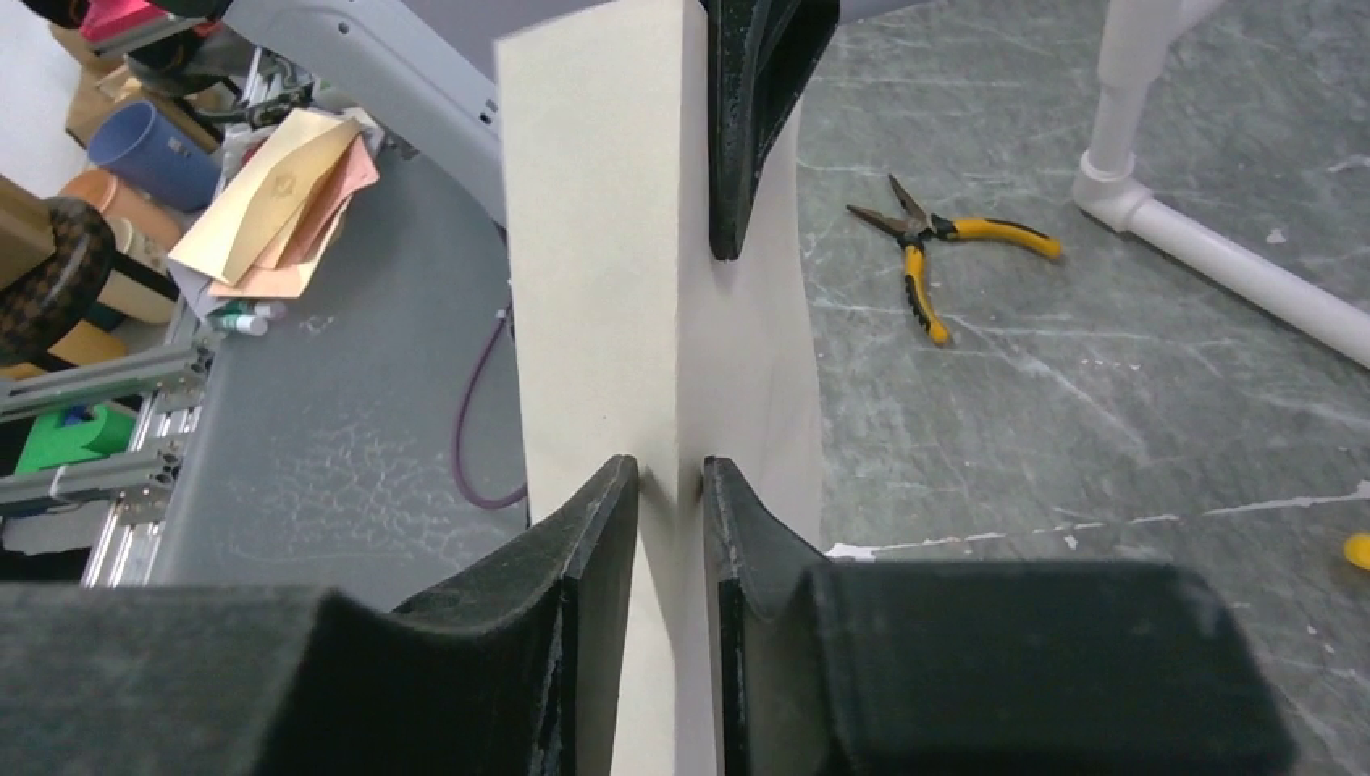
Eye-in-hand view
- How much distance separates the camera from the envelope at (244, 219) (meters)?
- 0.690 m
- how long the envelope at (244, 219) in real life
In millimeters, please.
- 211 mm
